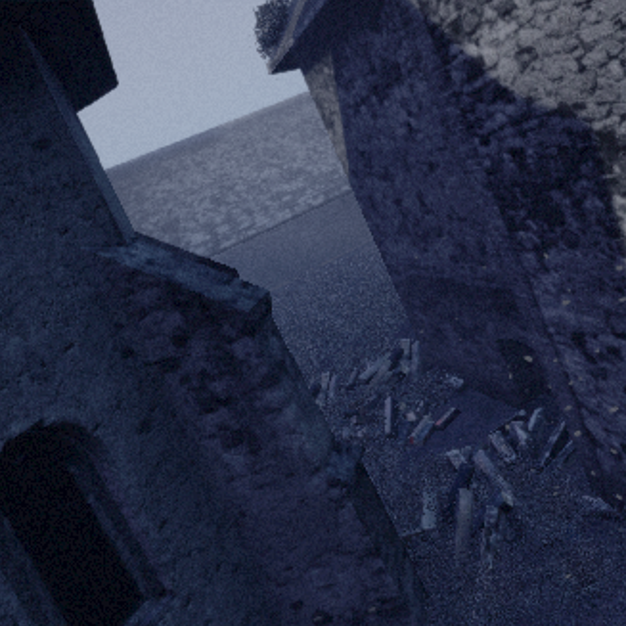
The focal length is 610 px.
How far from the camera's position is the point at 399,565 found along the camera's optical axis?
6.58 metres

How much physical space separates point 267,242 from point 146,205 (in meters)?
7.01

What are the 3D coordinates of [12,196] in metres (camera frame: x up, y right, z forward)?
(1.01, -2.49, 5.33)

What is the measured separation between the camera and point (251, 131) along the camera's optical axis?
117ft

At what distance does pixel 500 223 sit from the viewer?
6.22m

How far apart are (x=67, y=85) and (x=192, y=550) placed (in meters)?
6.17

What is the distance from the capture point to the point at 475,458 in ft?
28.2

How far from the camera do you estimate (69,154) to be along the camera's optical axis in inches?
227

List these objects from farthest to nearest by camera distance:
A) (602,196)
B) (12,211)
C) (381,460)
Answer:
(381,460)
(12,211)
(602,196)

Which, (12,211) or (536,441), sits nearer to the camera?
(12,211)

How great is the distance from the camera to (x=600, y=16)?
3.66 meters

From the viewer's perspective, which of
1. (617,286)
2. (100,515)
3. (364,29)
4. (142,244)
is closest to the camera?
(617,286)

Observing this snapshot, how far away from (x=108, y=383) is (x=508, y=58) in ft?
14.6

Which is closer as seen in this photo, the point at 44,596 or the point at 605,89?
the point at 605,89

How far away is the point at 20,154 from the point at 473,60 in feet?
13.4

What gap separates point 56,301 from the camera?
18.0 ft

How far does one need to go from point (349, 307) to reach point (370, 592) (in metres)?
13.3

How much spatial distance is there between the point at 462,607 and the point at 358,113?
7263 mm

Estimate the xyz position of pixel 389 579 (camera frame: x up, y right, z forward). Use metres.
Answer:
(-2.53, 0.79, 6.35)

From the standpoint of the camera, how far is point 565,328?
607cm

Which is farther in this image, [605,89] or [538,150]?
[538,150]

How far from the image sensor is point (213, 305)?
225 inches

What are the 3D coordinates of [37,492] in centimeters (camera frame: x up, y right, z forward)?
(-135, -212, 531)
